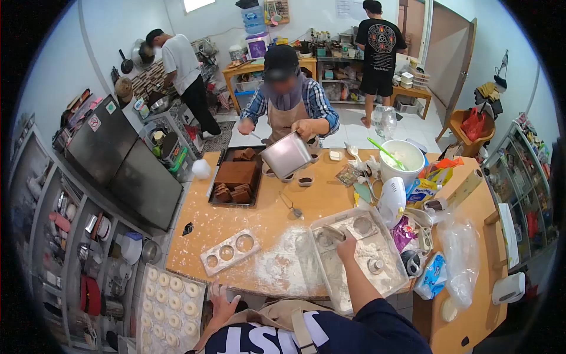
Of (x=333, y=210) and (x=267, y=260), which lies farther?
(x=333, y=210)

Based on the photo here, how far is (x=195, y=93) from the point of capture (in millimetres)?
1671

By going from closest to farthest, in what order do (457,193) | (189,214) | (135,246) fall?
(457,193), (189,214), (135,246)

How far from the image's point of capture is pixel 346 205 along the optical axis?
749 millimetres

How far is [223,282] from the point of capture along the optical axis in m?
0.612

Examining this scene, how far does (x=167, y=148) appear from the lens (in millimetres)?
1529

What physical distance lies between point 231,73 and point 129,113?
130.9cm

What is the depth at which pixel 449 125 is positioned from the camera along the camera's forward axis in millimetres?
1571

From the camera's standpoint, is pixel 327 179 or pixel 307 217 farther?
pixel 327 179

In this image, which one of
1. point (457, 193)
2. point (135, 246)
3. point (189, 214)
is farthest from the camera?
point (135, 246)

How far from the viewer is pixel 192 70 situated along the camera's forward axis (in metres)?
1.395

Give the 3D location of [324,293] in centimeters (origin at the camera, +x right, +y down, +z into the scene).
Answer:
(13.5, 39.5, 56.0)

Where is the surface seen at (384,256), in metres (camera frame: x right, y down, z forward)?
(0.375, 0.282, 0.587)

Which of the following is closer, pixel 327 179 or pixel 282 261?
pixel 282 261

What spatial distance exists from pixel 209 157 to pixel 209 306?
78.0cm

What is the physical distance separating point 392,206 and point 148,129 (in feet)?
6.913

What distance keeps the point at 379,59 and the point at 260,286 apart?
1.987 m

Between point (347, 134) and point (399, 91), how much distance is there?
1.043m

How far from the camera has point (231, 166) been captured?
874mm

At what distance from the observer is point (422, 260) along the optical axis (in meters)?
0.535

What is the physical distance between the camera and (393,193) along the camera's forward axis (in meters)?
0.558

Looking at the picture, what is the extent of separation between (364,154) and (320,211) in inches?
15.63

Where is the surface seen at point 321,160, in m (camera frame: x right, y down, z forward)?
(0.172, -0.118, 0.891)
